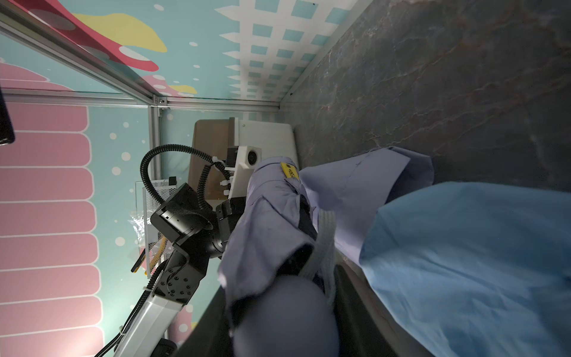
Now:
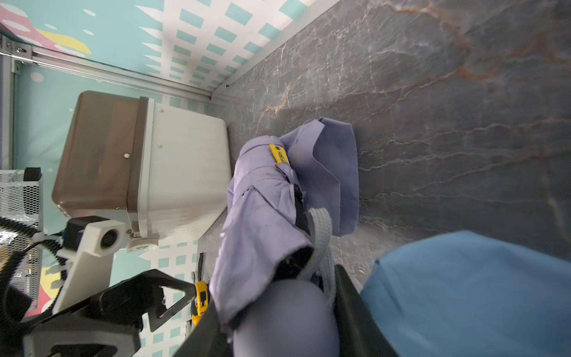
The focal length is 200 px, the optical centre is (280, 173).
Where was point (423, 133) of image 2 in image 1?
[437, 102]
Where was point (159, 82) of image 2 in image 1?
[240, 103]
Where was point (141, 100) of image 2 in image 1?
[230, 120]
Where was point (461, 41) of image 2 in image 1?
[459, 19]
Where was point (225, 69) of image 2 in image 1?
[288, 80]
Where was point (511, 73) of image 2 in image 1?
[497, 38]
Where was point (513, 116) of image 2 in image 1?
[500, 74]
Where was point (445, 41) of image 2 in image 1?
[448, 22]
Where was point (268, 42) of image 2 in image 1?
[320, 48]
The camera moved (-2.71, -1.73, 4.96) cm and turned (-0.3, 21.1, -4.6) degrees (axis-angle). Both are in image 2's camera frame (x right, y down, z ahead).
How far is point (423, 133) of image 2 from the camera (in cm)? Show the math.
Same point in image 1: (437, 102)
Lens distortion: small
With the camera's turn undone = (437, 102) rotated by (0.3, -21.1, 4.6) degrees = (345, 122)
Disparity in x = 345 - 423 = -78 px
Pixels from centre = 345 - 280 = 65 px
Depth = (focal length * move right - pixels from centre * move ahead) / disparity = (200 * (-2.71) - 65 * 4.96) / (-78) = (-542 - 322.4) / (-78) = -864.4 / (-78) = 11.1 cm
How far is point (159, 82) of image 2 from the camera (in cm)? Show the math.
Same point in image 1: (240, 103)
Lens distortion: small, but non-square pixels can throw off triangulation
Estimated depth ≈ 57.3 cm
